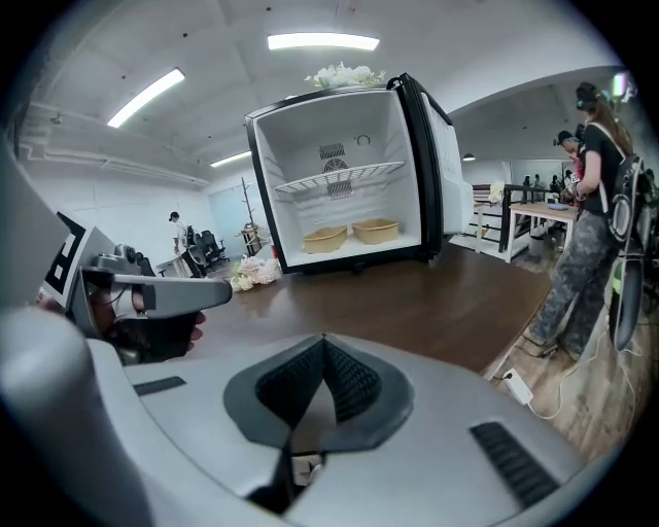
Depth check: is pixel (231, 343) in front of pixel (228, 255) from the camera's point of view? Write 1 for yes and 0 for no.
1
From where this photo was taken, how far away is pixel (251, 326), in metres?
0.280 m
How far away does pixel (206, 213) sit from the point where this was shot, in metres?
4.367 m
